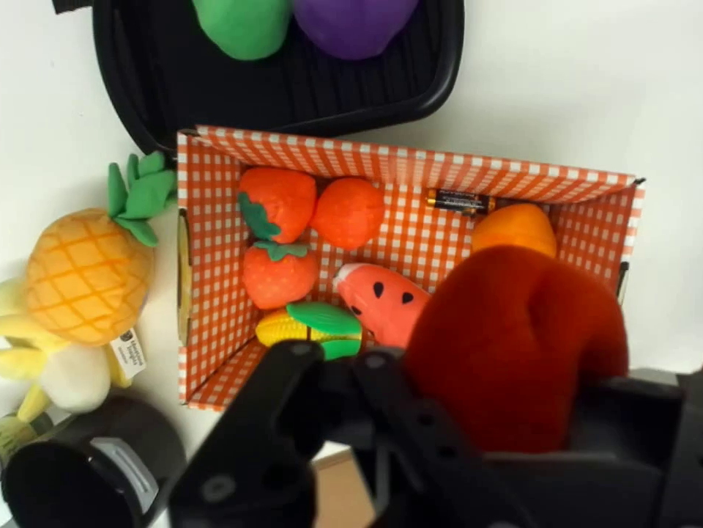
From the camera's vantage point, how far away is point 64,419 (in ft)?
1.377

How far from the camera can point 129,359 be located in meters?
0.444

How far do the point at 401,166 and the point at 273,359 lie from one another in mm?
203

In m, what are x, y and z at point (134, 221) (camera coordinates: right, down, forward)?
(-0.160, -0.032, 0.401)

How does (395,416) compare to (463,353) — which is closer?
(395,416)

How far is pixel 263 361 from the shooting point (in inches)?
4.94

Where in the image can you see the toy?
(518, 323)

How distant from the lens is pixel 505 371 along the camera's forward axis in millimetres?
114

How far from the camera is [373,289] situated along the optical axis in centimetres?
36.4

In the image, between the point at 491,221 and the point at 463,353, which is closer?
the point at 463,353

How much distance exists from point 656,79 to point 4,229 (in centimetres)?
52.0

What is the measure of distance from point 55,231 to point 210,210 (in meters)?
0.128

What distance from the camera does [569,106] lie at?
37.7 centimetres

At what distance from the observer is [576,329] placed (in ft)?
0.398

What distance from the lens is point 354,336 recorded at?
1.231 feet

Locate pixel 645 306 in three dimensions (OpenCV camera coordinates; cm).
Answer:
(22.3, 3.2, 40.1)

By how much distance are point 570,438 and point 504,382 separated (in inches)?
0.69

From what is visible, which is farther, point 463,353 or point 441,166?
point 441,166
